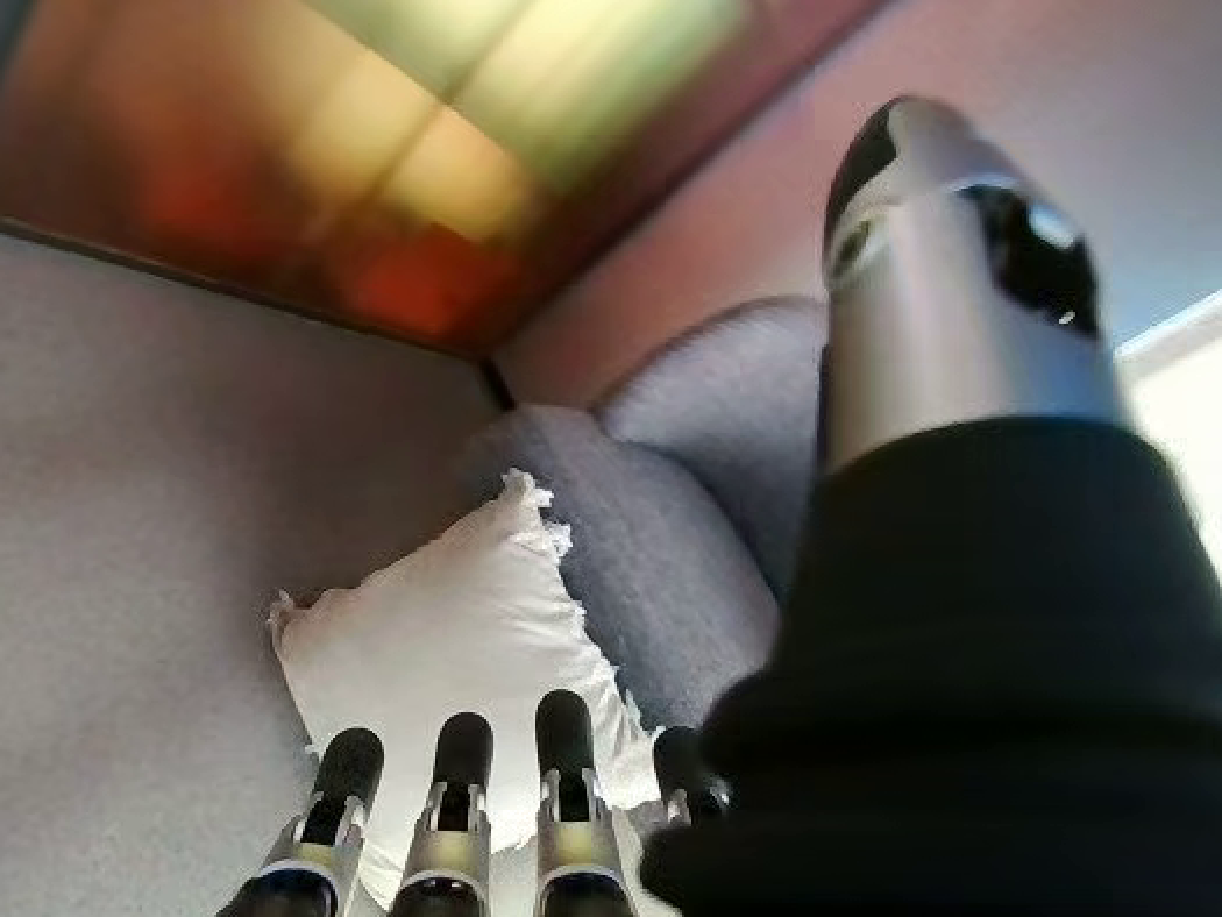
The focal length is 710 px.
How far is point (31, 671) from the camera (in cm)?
66.1
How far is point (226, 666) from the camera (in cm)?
81.0
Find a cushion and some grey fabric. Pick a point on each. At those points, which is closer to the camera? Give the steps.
Cushion: pixel (466, 624), depth ≈ 75.2 cm
Grey fabric: pixel (720, 399), depth ≈ 107.5 cm
Compare the depths: 75.2 < 107.5
Closer to the camera: cushion
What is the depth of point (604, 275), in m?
1.53
